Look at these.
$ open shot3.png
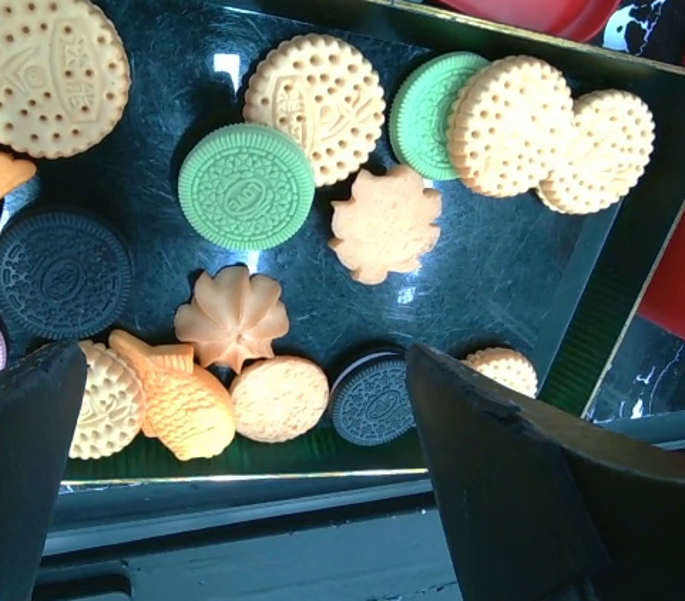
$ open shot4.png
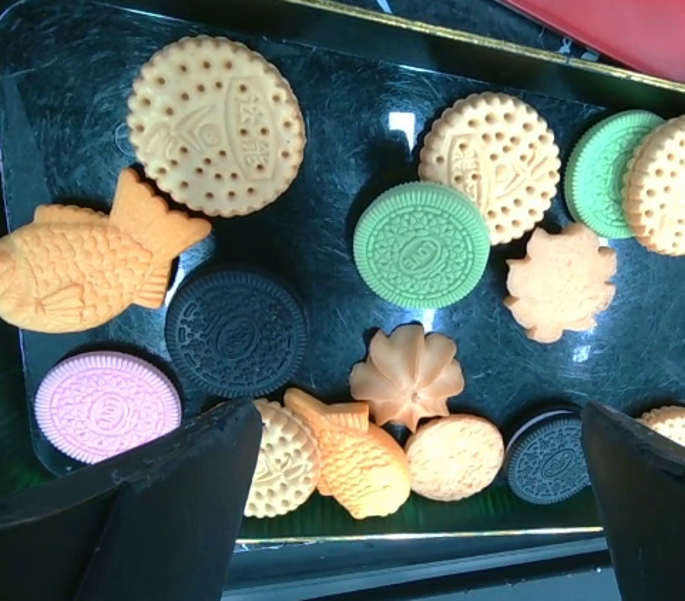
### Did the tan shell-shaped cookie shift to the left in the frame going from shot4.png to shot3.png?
Yes.

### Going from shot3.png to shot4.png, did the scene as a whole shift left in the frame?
No.

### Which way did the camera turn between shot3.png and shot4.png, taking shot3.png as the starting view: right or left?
Left.

